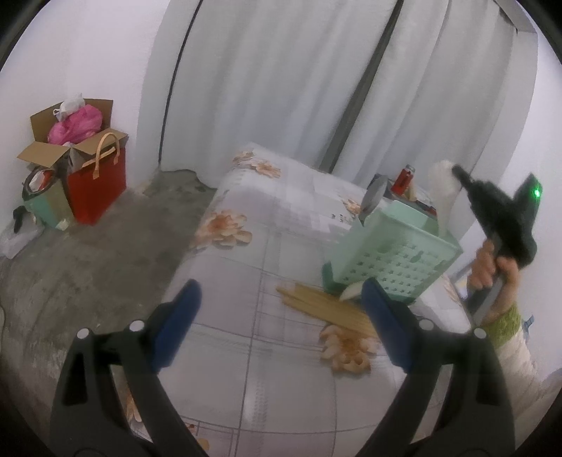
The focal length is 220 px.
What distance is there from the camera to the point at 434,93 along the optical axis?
91.8cm

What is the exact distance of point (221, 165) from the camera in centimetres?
119.9

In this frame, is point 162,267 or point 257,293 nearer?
point 257,293

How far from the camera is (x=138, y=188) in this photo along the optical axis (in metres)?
0.99

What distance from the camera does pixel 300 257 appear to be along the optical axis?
316 mm

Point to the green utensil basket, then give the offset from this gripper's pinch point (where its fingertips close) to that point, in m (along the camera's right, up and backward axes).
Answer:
[393,253], offset (0.141, -0.003, -0.117)

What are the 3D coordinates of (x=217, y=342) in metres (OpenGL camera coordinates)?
(-0.060, -0.111, -0.175)

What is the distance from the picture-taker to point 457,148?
1107 mm

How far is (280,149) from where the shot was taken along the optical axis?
1137mm

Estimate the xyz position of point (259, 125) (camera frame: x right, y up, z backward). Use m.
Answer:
(-0.120, 0.523, -1.067)

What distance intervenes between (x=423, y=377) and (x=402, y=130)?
4.677 feet

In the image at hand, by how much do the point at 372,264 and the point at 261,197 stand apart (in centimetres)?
24.0

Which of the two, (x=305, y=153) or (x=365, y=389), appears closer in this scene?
(x=365, y=389)

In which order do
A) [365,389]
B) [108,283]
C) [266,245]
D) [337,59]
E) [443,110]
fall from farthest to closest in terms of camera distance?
[443,110] → [337,59] → [108,283] → [266,245] → [365,389]

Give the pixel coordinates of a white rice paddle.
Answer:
[443, 197]

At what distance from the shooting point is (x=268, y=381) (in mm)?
159

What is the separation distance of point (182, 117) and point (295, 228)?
1061 millimetres

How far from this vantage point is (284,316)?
0.741 feet

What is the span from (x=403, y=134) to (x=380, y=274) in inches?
48.79

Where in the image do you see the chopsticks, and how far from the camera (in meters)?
(326,304), 0.260 meters
